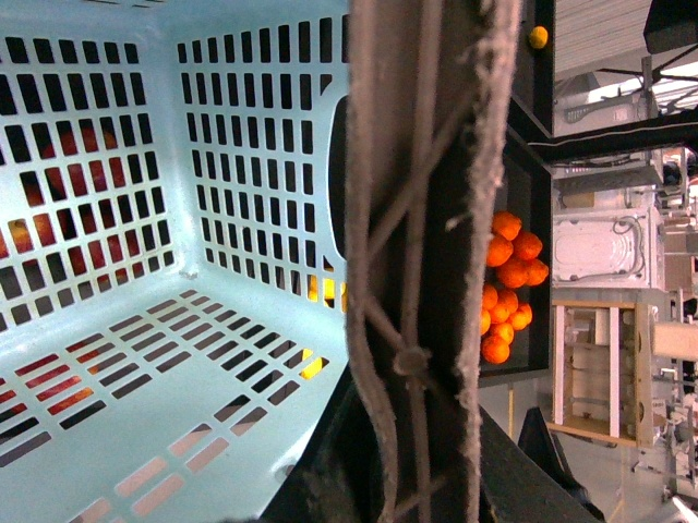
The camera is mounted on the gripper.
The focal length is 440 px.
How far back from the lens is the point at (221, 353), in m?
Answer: 0.248 meters
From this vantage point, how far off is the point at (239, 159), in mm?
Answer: 212 millimeters
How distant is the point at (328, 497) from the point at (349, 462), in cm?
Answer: 0.7 centimeters
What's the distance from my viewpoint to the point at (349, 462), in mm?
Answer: 60 millimeters
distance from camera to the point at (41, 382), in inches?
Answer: 6.4 inches
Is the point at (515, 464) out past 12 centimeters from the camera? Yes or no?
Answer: No
